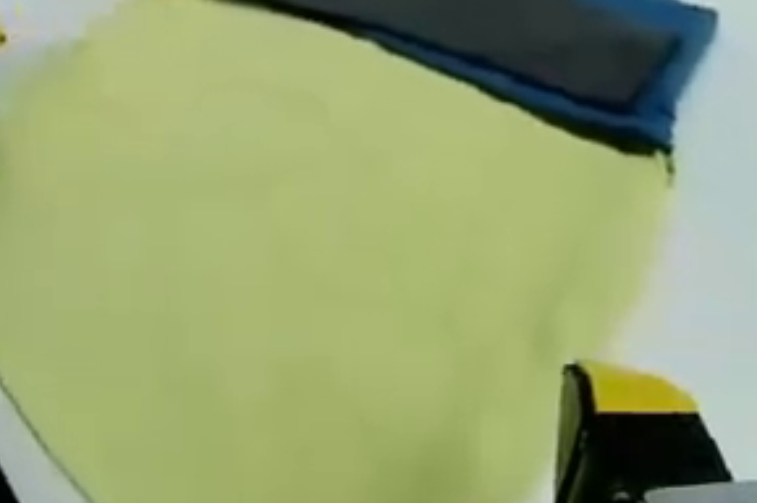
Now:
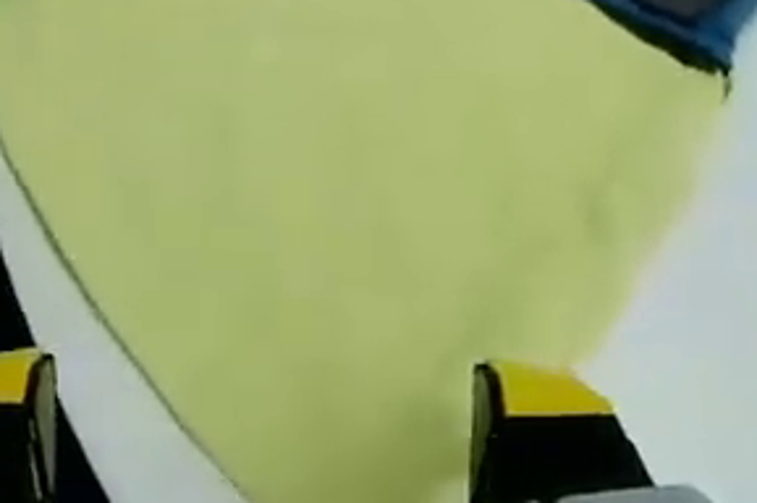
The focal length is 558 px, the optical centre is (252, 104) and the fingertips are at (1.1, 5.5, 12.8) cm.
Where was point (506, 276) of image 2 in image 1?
[460, 407]
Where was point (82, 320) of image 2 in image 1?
[68, 498]
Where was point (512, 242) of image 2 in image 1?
[459, 378]
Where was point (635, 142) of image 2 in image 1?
[575, 254]
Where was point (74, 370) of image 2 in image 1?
out of view
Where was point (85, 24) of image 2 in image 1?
[34, 215]
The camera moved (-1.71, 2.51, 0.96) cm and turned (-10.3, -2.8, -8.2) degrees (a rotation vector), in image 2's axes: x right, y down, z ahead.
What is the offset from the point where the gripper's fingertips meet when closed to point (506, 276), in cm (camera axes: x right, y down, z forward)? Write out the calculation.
Same point in image 1: (460, 407)
Lens distortion: too large to triangulate
Depth by eye: about 14.1 cm
Right of the camera: about 7.2 cm
Down from the camera: about 4.9 cm
From the fingertips = (right, down, depth) - fingertips = (7.2, 4.9, 14.1) - (1.1, 5.5, 12.8) = (6.1, -0.6, 1.3) cm
Between the fingers? no
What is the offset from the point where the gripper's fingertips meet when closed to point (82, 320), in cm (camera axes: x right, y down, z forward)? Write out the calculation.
Same point in image 1: (68, 498)
Lens distortion: too large to triangulate
Depth by eye: about 15.9 cm
Right of the camera: about -5.3 cm
Down from the camera: about 6.8 cm
From the fingertips = (right, down, depth) - fingertips = (-5.3, 6.8, 15.9) - (1.1, 5.5, 12.8) = (-6.4, 1.3, 3.1) cm
Between the fingers? no
